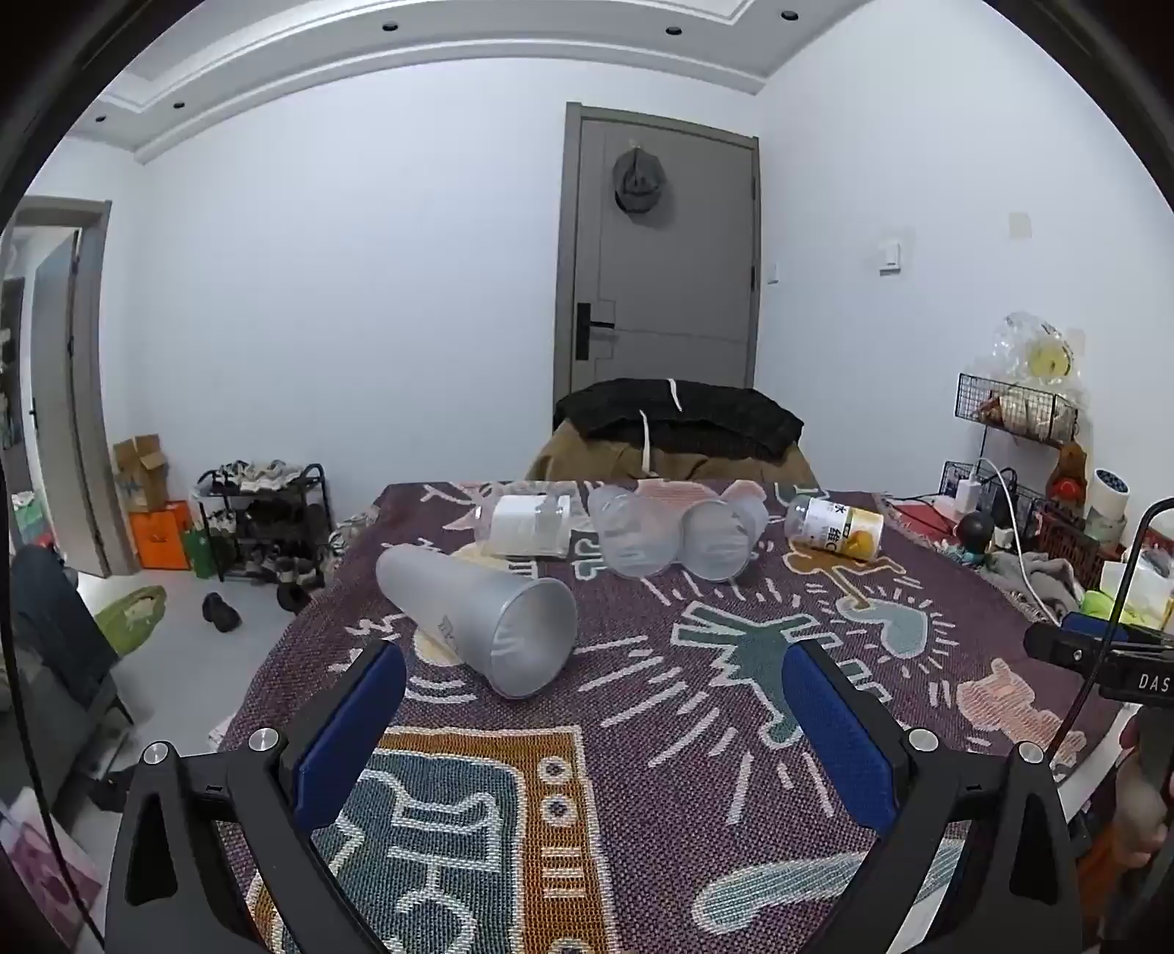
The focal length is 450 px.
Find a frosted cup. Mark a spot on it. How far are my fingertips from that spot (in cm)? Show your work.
Where the fingertips would meet: pixel (590, 628), depth ≈ 13.1 cm
Frosted cup: pixel (719, 531), depth ≈ 44.8 cm
Ahead = object depth - fingertip depth = 44.8 - 13.1 = 31.7 cm
Right of the fingertips ≈ 13.1 cm
Down from the fingertips ≈ -1.3 cm
Distance = √(ahead² + right² + down²) = √(31.7² + 13.1² + (-1.3)²) = 34.3 cm
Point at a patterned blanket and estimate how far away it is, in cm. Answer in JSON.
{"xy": [654, 803], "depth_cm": 21.6}
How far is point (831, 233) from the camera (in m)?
1.189
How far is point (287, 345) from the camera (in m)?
1.512
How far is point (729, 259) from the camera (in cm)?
167.9
